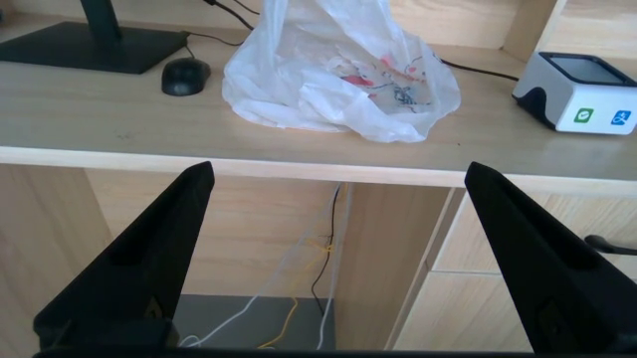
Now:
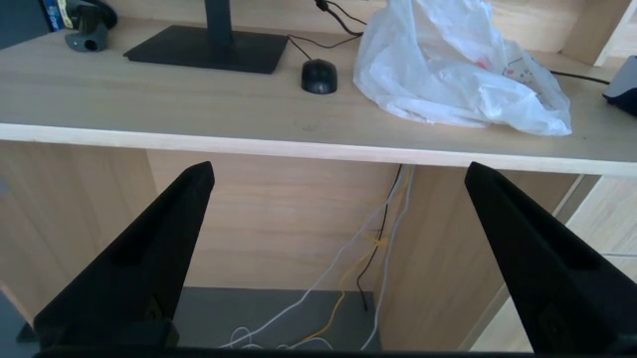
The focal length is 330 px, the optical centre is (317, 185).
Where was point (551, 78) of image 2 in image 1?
[450, 76]
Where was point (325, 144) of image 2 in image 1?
[131, 153]
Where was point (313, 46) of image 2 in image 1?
[214, 43]
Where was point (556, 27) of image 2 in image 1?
[495, 21]
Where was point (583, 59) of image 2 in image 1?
[519, 56]
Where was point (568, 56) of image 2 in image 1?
[508, 52]
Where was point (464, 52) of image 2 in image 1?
[368, 48]
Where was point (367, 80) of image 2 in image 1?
[231, 79]
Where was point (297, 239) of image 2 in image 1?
[246, 244]
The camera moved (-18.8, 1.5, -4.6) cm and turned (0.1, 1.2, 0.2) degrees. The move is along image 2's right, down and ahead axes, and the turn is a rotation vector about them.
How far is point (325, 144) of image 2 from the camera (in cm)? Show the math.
In image 1: (131, 153)
Lens distortion: small
Without the rotation = (131, 153) rotated by (-0.1, -1.2, -0.2) degrees = (122, 154)
Shift in x = 122 - 325 = -203 px
Pixels from centre = 122 - 317 = -195 px
Depth = (focal length * move right - pixels from centre * move ahead) / shift = (330 * (-18.8) - (-195) * (-4.6)) / (-203) = (-6204 - 897) / (-203) = -7101 / (-203) = 35.0 cm
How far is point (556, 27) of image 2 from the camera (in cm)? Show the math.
In image 1: (495, 21)
Lens distortion: small
Without the rotation = (495, 21) rotated by (-0.1, -1.2, -0.2) degrees = (485, 23)
Shift in x = 485 - 556 = -71 px
Pixels from centre = 485 - 317 = 168 px
Depth = (focal length * move right - pixels from centre * move ahead) / shift = (330 * (-18.8) - 168 * (-4.6)) / (-71) = (-6204 - (-772.8)) / (-71) = -5431.2 / (-71) = 76.5 cm
